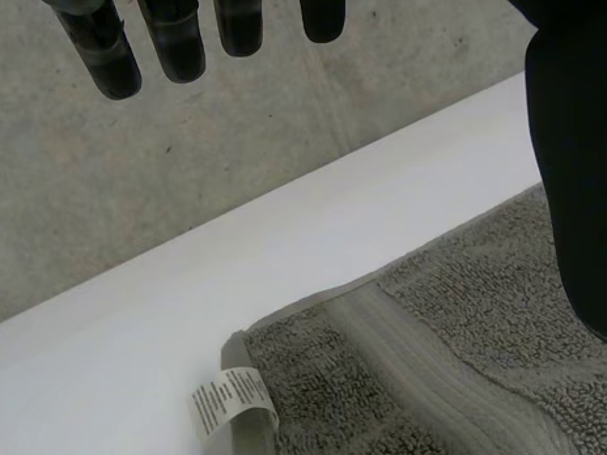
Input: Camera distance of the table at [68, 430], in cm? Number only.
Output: 32.1
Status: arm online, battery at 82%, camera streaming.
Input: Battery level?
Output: 82%
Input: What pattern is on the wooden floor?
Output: The floor isn't wooden; it looks like plain concrete.
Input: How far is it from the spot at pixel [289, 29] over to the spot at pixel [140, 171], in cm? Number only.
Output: 24.9
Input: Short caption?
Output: Robot hand above a textile
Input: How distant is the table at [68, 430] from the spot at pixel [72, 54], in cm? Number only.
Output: 41.2
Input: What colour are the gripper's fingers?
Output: The fingers are black.
